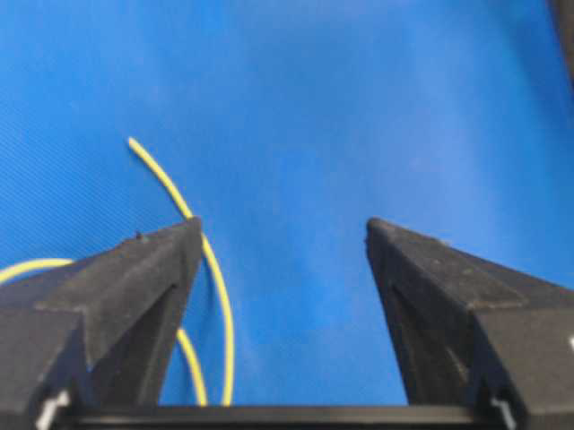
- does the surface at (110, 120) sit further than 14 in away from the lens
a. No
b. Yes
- a. No
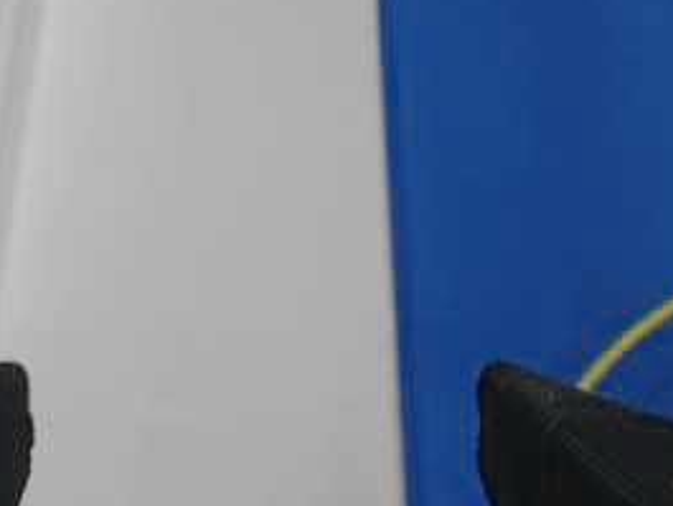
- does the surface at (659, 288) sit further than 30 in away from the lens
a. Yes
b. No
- b. No
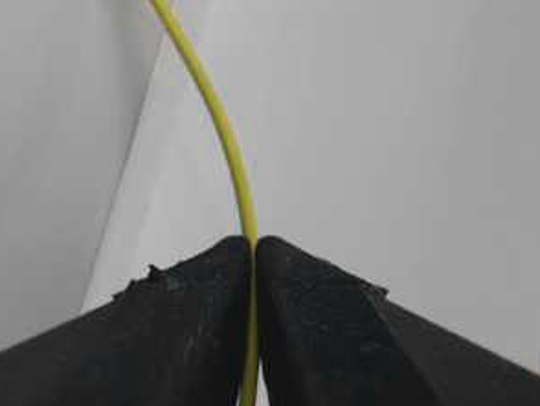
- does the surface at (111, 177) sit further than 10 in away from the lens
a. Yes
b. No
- b. No
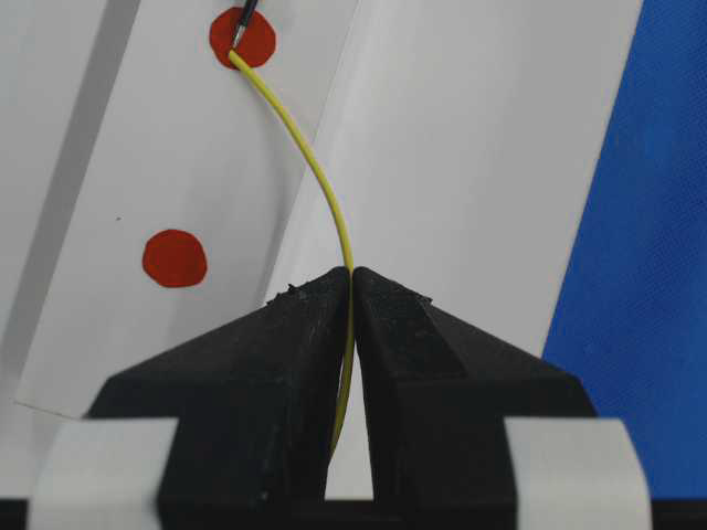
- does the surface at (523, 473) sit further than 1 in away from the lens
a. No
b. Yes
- b. Yes
